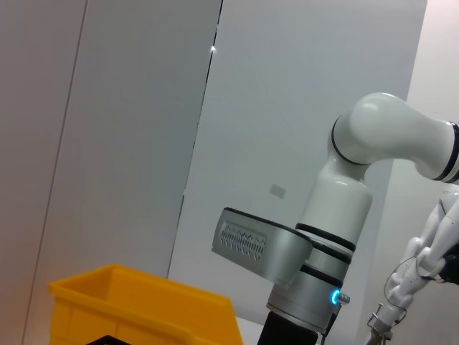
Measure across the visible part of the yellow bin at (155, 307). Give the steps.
Physical size: about 21.9 cm
Edge pixels: (54, 304), (231, 304)
Size in the image = 231 - 54 = 177 px
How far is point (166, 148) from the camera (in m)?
0.826
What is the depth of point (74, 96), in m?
0.564
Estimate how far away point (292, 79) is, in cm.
88.2
